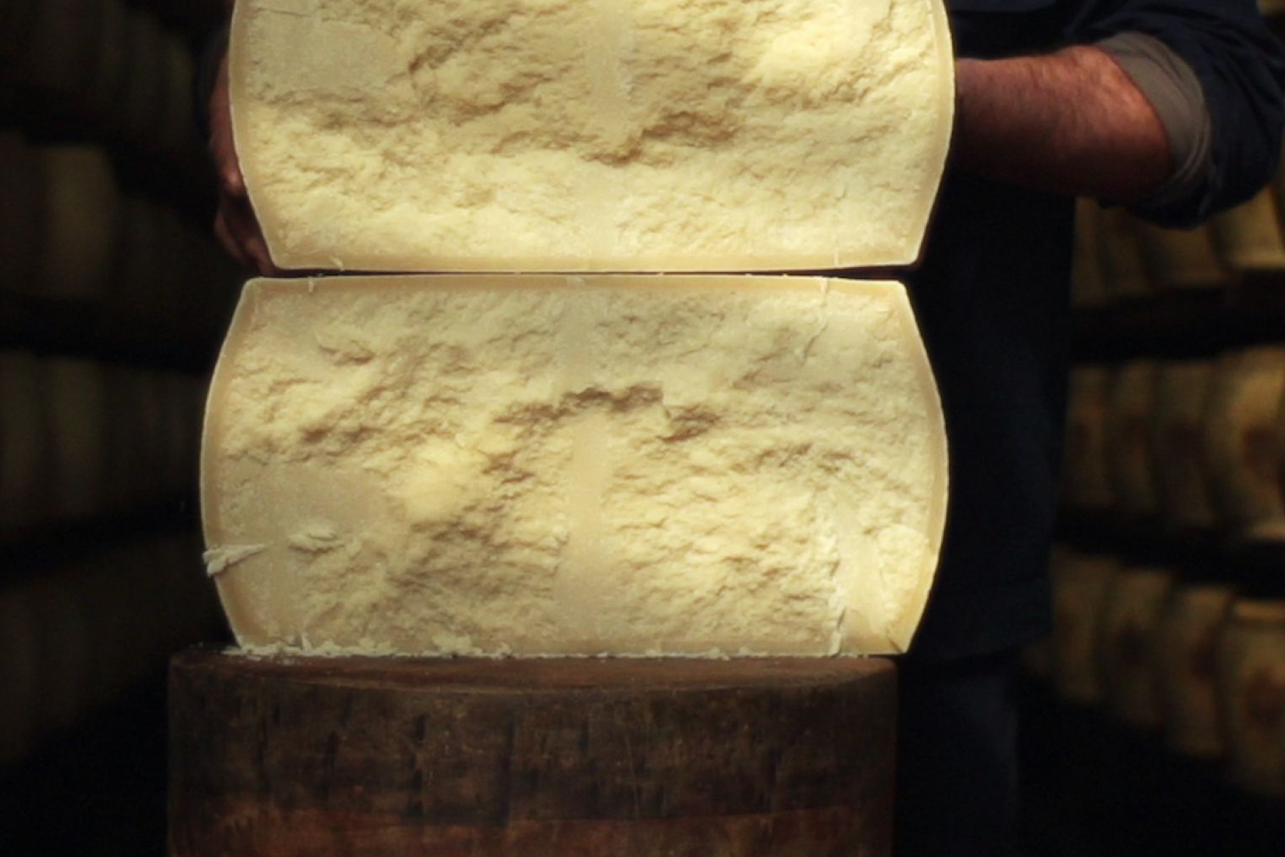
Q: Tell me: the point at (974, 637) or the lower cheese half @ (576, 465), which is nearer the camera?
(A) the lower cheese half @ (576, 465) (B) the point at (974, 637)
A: A
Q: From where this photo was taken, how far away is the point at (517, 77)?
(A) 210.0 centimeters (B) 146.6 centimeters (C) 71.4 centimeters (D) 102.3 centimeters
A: A
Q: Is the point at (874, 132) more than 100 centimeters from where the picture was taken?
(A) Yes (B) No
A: A
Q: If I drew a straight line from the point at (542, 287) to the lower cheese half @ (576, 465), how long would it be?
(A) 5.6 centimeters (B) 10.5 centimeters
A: B
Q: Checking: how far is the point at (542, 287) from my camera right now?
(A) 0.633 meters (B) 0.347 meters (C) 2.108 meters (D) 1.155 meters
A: C
